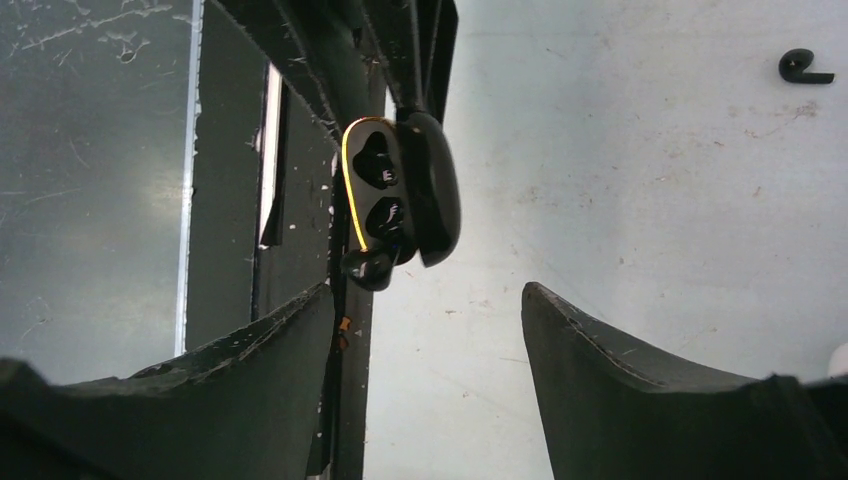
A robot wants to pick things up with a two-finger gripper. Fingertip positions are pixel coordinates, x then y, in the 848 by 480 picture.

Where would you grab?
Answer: [[760, 78], [827, 55]]

